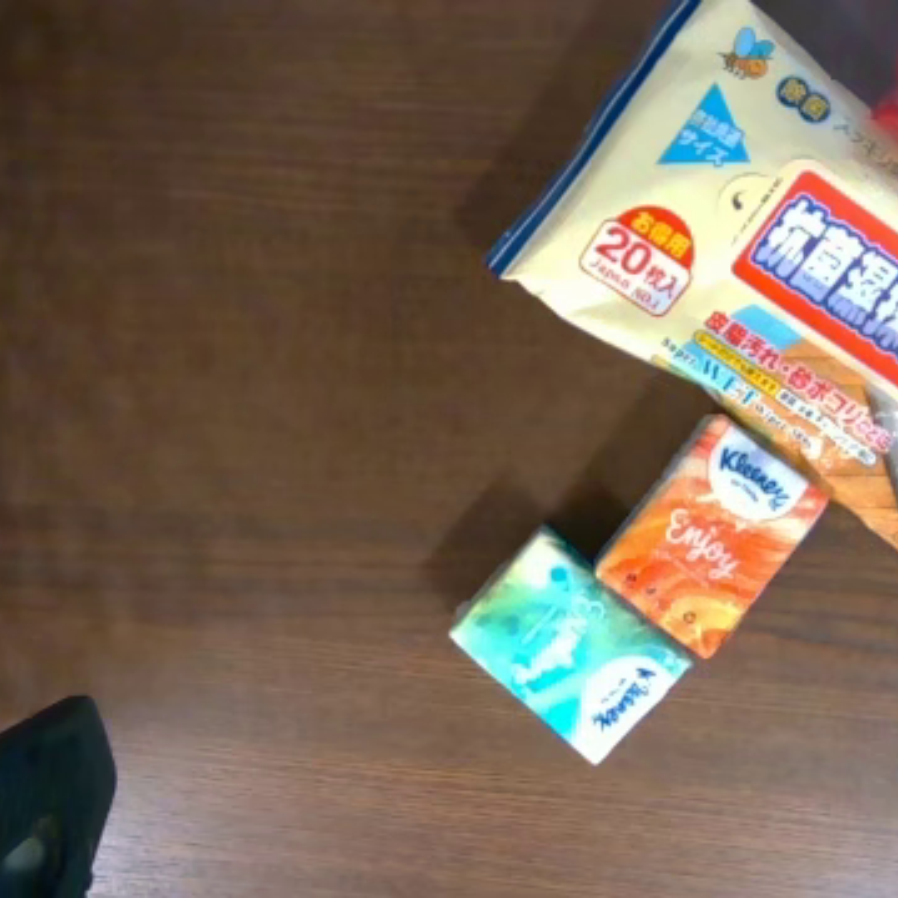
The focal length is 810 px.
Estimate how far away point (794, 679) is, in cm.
31.6
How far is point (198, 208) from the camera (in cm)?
33.7
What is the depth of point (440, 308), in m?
0.328
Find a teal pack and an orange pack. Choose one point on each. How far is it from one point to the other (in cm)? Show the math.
Teal pack: at (547, 632), depth ≈ 29.5 cm
Orange pack: at (719, 525), depth ≈ 29.1 cm
Offset across the image ≈ 7.3 cm
Depth offset = 29.5 − 29.1 = 0.4 cm
Straight-line distance = √(offset across the image² + depth offset²) = √(7.3² + 0.4²) = 7.3 cm
